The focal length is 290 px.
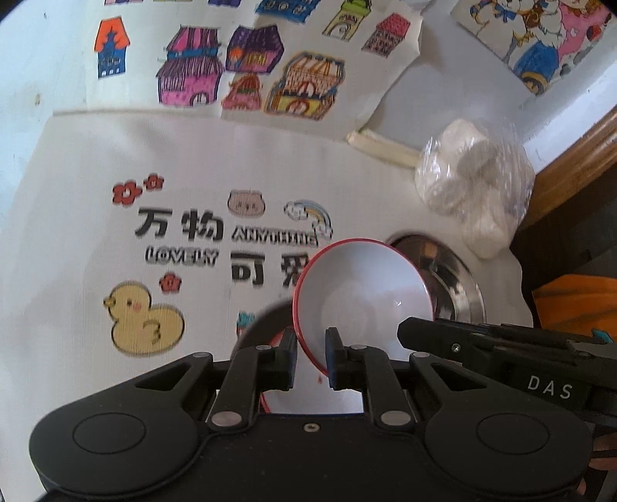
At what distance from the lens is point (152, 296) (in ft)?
0.70

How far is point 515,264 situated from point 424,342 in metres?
0.46

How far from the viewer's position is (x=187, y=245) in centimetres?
24.4

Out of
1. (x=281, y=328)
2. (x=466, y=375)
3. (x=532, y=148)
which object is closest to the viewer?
(x=466, y=375)

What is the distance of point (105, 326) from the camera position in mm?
186

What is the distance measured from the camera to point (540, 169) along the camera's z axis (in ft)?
1.31

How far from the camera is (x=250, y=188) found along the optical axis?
29.5 cm

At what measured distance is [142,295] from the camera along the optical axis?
21.0 cm

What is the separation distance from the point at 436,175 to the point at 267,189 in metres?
0.23

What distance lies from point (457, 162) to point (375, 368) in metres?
0.34

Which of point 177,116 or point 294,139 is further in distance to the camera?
point 294,139

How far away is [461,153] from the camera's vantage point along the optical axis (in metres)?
0.32

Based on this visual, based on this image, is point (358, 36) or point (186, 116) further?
point (186, 116)

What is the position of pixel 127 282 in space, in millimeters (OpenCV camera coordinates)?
(-156, 14, 208)

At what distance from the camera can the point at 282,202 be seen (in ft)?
1.00

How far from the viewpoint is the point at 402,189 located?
0.40m

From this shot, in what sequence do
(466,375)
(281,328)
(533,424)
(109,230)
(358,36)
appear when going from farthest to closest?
1. (358,36)
2. (109,230)
3. (281,328)
4. (466,375)
5. (533,424)

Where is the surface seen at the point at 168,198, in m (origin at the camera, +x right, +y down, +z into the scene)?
(-0.140, -0.066, 0.253)

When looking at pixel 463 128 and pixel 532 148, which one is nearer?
pixel 463 128

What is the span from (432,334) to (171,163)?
0.29 metres

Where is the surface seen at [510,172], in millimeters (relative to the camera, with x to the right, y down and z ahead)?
(276, -129, 313)

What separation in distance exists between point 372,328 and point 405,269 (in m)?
0.04

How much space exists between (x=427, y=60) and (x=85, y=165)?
420 millimetres
